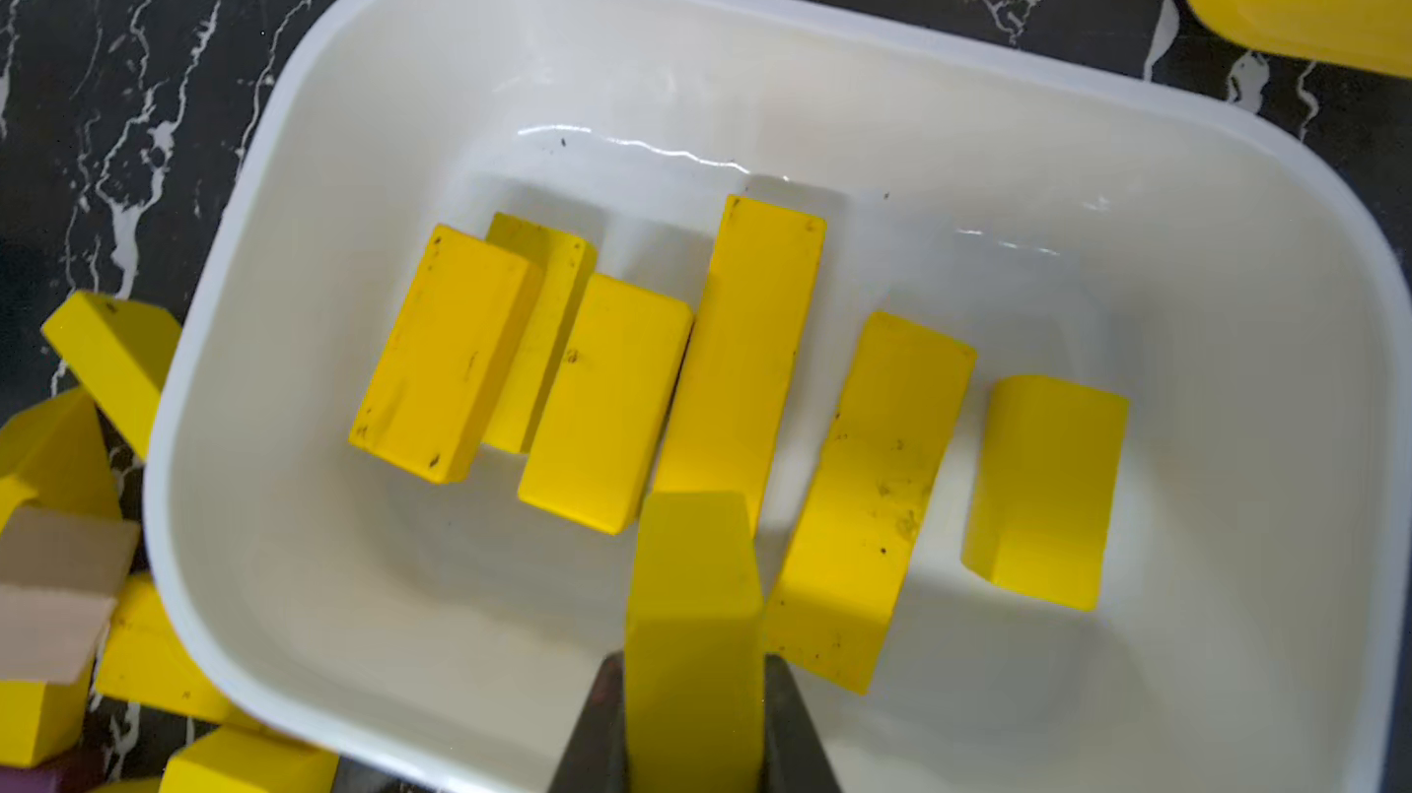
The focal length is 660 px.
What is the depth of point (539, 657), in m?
0.17
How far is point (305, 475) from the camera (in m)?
0.17
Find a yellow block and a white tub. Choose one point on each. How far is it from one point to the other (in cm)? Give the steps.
Yellow block: pixel (694, 612), depth ~ 7.3 cm
White tub: pixel (257, 285), depth ~ 15.2 cm
Gap across the image ~ 10.8 cm
Depth gap = 15.2 - 7.3 = 7.9 cm
Straight-line distance = sqrt(gap across the image**2 + depth gap**2) = sqrt(10.8**2 + 7.9**2) = 13.4 cm
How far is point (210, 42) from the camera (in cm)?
22.7
